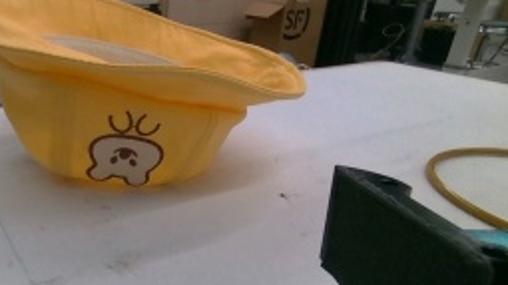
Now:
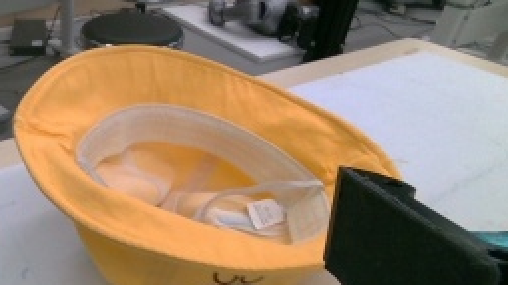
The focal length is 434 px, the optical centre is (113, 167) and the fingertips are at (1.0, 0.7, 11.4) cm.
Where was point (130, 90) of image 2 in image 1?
[71, 24]
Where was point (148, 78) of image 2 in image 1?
[88, 18]
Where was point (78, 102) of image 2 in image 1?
[20, 19]
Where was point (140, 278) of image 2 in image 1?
[47, 129]
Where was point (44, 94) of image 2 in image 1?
out of view
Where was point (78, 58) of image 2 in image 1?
out of view
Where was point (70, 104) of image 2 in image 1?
[11, 18]
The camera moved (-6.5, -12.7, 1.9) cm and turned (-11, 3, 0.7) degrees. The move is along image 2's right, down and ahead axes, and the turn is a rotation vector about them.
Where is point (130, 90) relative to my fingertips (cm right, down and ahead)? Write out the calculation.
Match in image 1: (71, 24)
Lens distortion: small
Corrected for the turn = (71, 24) rotated by (11, -3, -0.7) degrees = (41, -77)
Disparity in y = -77 - 90 = -167 px
Pixels from centre = -77 - 167 = -244 px
Depth = (focal length * move down - pixels from centre * move ahead) / disparity = (434 * (-12.7) - (-244) * 1.9) / (-167) = (-5511.8 - (-463.6)) / (-167) = -5048.2 / (-167) = 30.2 cm
Right of the camera = (x - centre x) * depth / focal length = (130 - 113) * 30.2 / 434 = 1.2 cm
Down from the camera = (y - centre y) * depth / focal length = (90 - 167) * 30.2 / 434 = -5.4 cm
From the fingertips = (right, down, depth) - fingertips = (1.2, -5.4, 30.2) - (1.0, 0.7, 11.4) = (0.2, -6.1, 18.8) cm
Would closing now pinch that exact spot? no
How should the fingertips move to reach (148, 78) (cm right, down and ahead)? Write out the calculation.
Match in image 1: (88, 18)
Lens distortion: small
Corrected for the turn = (88, 18) rotated by (11, -3, -0.7) degrees = (59, -84)
Disparity in y = -84 - 78 = -162 px
Pixels from centre = -84 - 167 = -251 px
Depth = (focal length * move down - pixels from centre * move ahead) / disparity = (434 * (-12.7) - (-251) * 1.9) / (-162) = (-5511.8 - (-476.9)) / (-162) = -5034.9 / (-162) = 31.1 cm
Right of the camera = (x - centre x) * depth / focal length = (148 - 113) * 31.1 / 434 = 2.5 cm
Down from the camera = (y - centre y) * depth / focal length = (78 - 167) * 31.1 / 434 = -6.4 cm
From the fingertips = (right, down, depth) - fingertips = (2.5, -6.4, 31.1) - (1.0, 0.7, 11.4) = (1.5, -7.1, 19.7) cm
Would closing now pinch that exact spot? no
